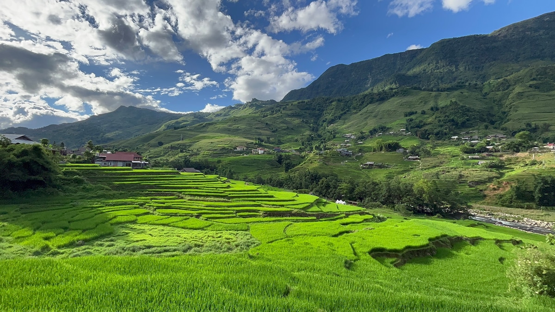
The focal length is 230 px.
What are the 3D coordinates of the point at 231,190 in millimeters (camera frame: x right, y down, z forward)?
(-9154, 6970, 46938)

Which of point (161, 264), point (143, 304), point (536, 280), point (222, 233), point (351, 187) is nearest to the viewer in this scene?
point (143, 304)

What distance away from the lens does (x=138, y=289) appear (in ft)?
21.4

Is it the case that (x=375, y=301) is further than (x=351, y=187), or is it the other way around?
(x=351, y=187)

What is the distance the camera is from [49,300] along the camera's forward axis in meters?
5.67

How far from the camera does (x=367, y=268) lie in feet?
51.8

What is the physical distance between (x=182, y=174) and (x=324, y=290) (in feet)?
193

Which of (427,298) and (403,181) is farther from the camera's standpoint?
(403,181)

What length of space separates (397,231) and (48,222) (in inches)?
1430

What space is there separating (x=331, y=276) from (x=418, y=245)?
14011 mm

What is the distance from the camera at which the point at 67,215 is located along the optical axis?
2664cm

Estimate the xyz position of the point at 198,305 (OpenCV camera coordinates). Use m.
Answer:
(-1.96, 3.70, 5.77)

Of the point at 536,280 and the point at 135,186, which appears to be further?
the point at 135,186

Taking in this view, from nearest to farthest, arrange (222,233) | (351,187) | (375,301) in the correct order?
(375,301) < (222,233) < (351,187)

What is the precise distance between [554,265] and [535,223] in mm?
69207

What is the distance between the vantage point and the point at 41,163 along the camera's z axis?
35812 millimetres

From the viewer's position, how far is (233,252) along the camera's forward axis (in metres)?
17.3

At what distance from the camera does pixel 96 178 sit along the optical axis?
1778 inches

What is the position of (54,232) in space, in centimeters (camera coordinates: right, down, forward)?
(-1951, 669, 2047)

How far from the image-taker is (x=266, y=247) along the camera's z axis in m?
18.6

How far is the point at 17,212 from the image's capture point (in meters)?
27.3

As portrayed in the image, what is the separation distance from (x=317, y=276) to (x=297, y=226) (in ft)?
54.7

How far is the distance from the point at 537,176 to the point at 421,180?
4034cm
